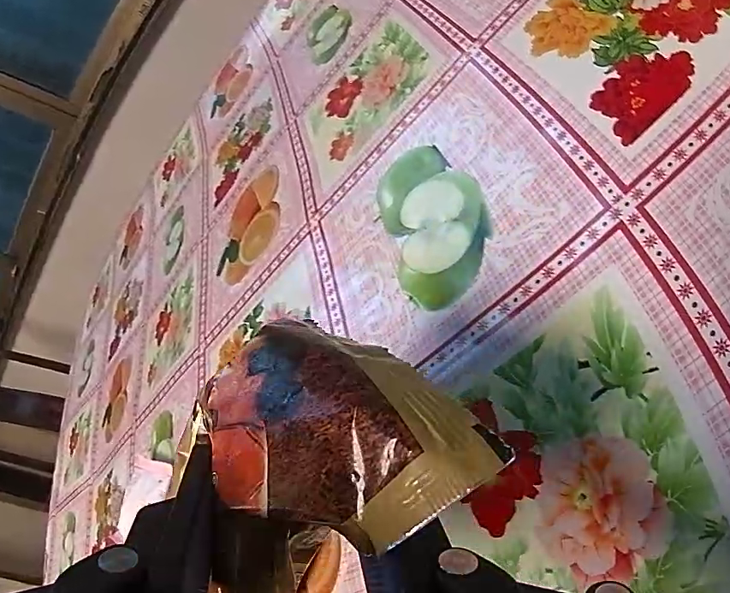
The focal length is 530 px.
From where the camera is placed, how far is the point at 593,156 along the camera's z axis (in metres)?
0.155

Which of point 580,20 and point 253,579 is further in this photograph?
point 580,20

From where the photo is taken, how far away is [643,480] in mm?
110

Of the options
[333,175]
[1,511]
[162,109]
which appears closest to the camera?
[333,175]

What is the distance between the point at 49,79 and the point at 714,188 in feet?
5.053

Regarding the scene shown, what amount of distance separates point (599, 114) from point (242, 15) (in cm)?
118.1

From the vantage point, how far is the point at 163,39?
1.100 meters

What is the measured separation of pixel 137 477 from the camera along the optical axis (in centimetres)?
33.4

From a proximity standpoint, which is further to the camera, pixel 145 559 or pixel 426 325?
pixel 426 325

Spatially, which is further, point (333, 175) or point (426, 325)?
point (333, 175)

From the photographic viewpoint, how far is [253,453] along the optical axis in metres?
0.086

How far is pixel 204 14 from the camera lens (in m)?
1.081

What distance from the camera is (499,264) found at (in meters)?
0.172

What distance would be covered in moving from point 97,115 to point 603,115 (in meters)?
1.352

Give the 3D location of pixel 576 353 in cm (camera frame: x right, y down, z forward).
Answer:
(5.9, 1.5, 13.8)

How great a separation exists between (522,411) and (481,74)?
0.470 ft

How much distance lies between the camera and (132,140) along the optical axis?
125.8cm

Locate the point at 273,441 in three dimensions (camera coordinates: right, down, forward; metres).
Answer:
(-0.015, 0.025, 0.086)

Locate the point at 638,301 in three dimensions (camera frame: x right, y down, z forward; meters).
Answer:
(0.074, 0.001, 0.129)

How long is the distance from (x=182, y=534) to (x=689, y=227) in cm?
14.0

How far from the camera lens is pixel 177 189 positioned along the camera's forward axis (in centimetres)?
52.2

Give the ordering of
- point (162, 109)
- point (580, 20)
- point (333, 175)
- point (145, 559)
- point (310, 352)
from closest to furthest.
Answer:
point (145, 559) < point (310, 352) < point (580, 20) < point (333, 175) < point (162, 109)

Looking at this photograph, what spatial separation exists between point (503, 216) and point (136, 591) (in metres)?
0.156
